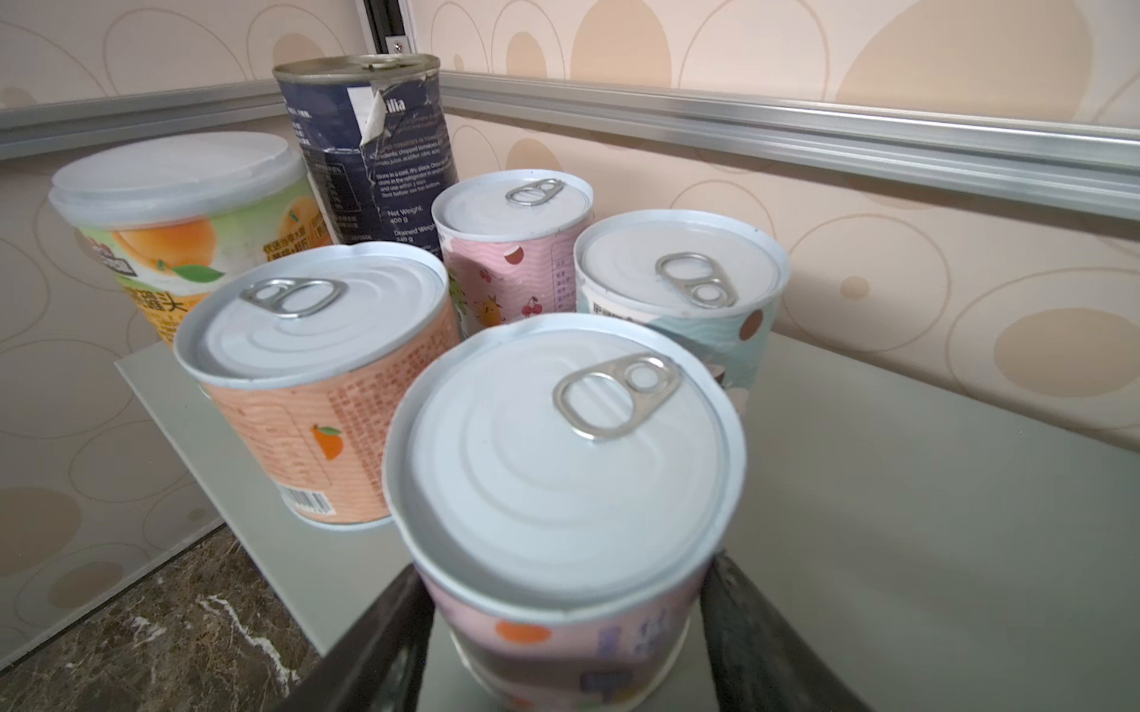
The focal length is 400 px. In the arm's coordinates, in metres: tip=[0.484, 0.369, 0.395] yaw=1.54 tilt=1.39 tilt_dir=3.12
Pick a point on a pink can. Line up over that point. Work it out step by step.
Pink can: at (564, 455)
Going straight down, the gripper lands at: (565, 578)
Gap right in the picture ≈ 0.001 m
Gap up in the picture ≈ 0.006 m
Picture right, in the arm's axes = (cos(yaw), sin(yaw)) = (cos(1.54), sin(1.54)) = (0.031, 1.000)
Picture up, in the arm's axes = (-sin(yaw), cos(yaw)) = (-1.000, 0.031)
Move = gap right × picture right + gap up × picture up = 0.001 × (0.031, 1.000) + 0.006 × (-1.000, 0.031) = (-0.006, 0.001) m
Target = tip + move = (0.484, 0.369) + (-0.006, 0.001) = (0.478, 0.370) m
Length of the move = √((-0.006)² + 0.001²) = 0.006 m
Lined up before moving (within 0.02 m)? 0.006 < 0.02, so yes
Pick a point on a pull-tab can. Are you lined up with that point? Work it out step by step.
Pull-tab can: at (306, 345)
Going straight down, the gripper lands at: (565, 578)
Gap right in the picture ≈ -0.068 m
Gap up in the picture ≈ 0.043 m
Picture right, in the arm's axes = (cos(yaw), sin(yaw)) = (cos(1.54), sin(1.54)) = (0.031, 1.000)
Picture up, in the arm's axes = (-sin(yaw), cos(yaw)) = (-1.000, 0.031)
Move = gap right × picture right + gap up × picture up = -0.068 × (0.031, 1.000) + 0.043 × (-1.000, 0.031) = (-0.045, -0.067) m
Target = tip + move = (0.484, 0.369) + (-0.045, -0.067) = (0.439, 0.302) m
Length of the move = √((-0.045)² + (-0.067)²) = 0.081 m
Lined up (within 0.02 m)? 0.081 ≥ 0.02, so no
